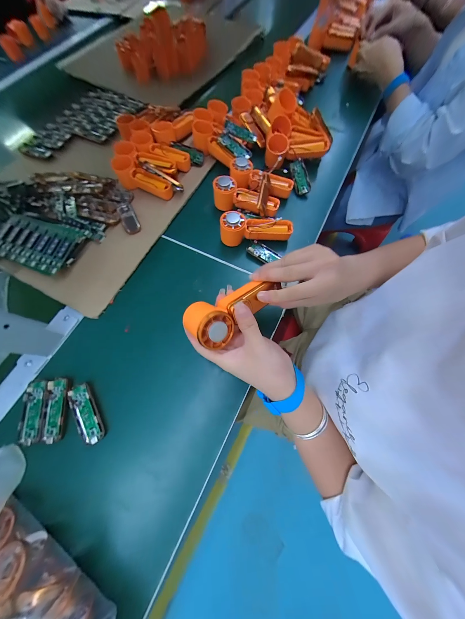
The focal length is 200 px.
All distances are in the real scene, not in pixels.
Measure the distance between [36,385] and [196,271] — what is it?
0.29 m

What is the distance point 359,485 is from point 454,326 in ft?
0.59

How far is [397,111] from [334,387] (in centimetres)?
68.5

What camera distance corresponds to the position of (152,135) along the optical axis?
429 mm

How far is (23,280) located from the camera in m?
0.36

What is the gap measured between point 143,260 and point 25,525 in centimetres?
38.1

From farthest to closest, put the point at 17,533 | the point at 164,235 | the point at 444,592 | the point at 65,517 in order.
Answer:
the point at 164,235, the point at 65,517, the point at 17,533, the point at 444,592

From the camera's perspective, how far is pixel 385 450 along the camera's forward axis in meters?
0.16

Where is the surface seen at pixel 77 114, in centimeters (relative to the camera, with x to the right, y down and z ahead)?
(-39.5, -49.8, 50.1)

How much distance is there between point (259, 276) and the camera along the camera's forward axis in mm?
244

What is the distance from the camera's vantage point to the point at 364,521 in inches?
7.02

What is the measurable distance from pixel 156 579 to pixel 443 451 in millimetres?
361

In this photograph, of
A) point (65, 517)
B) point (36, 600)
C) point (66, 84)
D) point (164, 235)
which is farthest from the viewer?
point (66, 84)

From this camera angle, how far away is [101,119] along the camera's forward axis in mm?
497

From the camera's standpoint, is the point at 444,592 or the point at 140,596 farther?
the point at 140,596

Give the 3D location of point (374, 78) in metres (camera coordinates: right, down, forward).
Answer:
(0.360, -0.587, 0.498)

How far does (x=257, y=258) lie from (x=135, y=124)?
0.41 m

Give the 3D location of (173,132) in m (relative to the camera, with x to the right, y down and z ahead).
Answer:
(-0.133, -0.402, 0.444)

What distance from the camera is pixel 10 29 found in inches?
25.76

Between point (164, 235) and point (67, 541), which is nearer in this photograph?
point (67, 541)

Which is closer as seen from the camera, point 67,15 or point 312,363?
point 312,363

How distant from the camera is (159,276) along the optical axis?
35.8 cm

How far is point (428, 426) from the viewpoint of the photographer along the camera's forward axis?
145 mm
